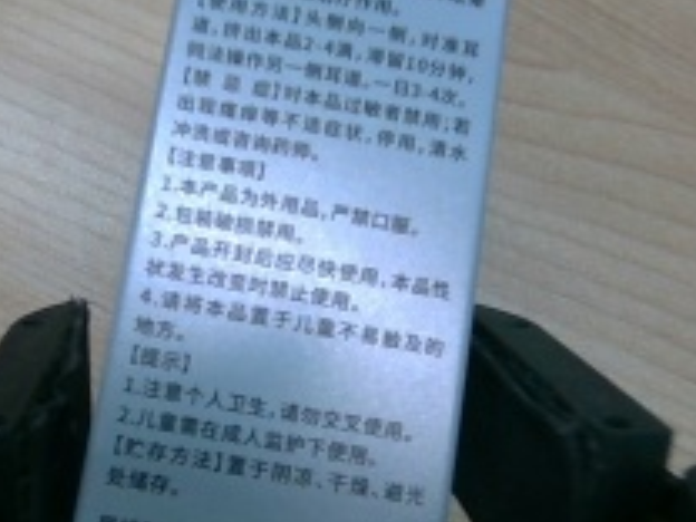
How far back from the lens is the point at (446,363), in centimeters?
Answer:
~7.6 centimetres
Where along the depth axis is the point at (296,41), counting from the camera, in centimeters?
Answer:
~7.9 centimetres
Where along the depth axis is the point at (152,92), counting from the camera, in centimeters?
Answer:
~16.4 centimetres
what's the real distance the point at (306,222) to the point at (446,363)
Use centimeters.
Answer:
~2.0 centimetres
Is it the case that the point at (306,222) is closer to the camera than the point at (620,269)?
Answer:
yes
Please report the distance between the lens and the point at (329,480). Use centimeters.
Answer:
~7.0 centimetres
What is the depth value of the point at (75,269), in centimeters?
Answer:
~15.2 centimetres
